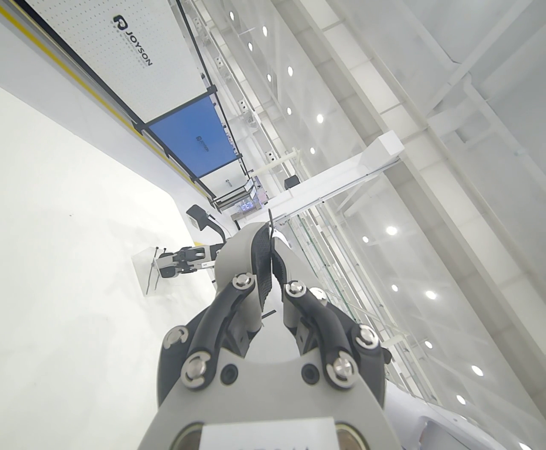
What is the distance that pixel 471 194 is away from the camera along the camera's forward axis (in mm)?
2468

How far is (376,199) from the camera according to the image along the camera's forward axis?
158.33 inches

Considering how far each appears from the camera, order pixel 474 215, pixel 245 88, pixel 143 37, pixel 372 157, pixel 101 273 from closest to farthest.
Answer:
pixel 101 273
pixel 143 37
pixel 474 215
pixel 372 157
pixel 245 88

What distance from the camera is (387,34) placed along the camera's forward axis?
2.643 metres

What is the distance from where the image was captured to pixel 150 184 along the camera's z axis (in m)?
0.622

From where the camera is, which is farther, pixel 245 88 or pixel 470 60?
pixel 245 88

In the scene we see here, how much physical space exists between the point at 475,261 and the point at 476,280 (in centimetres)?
53.4

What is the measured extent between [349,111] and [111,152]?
3.929 meters

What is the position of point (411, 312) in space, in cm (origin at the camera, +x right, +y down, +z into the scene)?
(314.1, 165.2, 427.0)

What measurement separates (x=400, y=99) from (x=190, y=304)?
3.908m

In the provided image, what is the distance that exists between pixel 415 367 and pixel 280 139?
6923 millimetres

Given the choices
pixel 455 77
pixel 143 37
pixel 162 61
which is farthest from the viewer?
pixel 455 77

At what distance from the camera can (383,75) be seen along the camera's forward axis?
115.02 inches

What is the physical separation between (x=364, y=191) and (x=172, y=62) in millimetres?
3938

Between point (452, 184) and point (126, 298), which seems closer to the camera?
point (126, 298)

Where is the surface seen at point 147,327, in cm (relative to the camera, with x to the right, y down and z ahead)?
(-22.8, 16.4, 35.1)

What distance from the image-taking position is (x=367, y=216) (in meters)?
4.468

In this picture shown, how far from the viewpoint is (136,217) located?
47.3 centimetres

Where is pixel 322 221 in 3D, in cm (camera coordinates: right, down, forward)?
(160.3, -51.5, 590.2)

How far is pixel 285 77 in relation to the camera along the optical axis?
4.737 m

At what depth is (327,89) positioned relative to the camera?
3.810 meters

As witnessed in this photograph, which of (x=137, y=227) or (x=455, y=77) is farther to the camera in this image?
(x=455, y=77)

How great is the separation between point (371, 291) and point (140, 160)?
5.659 meters
